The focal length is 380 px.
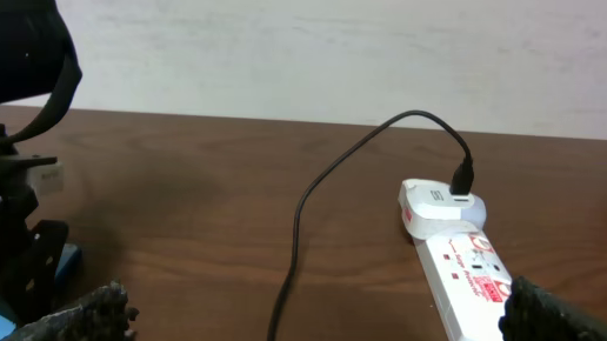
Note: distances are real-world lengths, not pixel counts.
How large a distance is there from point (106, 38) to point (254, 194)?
34.1 centimetres

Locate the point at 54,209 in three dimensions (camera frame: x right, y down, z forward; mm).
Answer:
(-264, 42, 402)

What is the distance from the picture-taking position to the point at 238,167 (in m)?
0.495

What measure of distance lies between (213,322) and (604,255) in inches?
14.76

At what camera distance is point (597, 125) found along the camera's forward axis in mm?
612

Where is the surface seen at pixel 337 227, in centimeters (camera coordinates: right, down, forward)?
(3.5, 5.9, 39.3)

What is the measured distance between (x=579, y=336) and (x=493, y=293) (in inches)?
9.65

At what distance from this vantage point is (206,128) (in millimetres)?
594

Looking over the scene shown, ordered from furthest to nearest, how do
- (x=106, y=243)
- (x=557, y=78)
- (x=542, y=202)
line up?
(x=557, y=78) → (x=542, y=202) → (x=106, y=243)

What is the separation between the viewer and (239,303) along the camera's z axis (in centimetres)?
30.3

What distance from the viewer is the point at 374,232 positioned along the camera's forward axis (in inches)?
15.23

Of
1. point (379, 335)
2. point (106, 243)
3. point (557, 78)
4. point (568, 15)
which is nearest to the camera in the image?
point (379, 335)

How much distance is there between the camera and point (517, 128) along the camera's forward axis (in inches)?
24.33

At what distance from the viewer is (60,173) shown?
1.039ft

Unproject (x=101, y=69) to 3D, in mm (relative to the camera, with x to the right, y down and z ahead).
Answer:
(-306, -153, 584)

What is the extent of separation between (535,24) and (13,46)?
60.4cm

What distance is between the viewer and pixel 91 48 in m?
0.568

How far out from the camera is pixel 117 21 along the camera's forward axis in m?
0.549

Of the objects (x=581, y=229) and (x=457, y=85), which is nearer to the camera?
(x=581, y=229)

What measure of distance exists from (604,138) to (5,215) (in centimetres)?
78.6

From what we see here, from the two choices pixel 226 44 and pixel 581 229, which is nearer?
pixel 581 229

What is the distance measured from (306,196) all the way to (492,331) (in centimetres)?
23.4

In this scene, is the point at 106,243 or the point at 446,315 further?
the point at 106,243
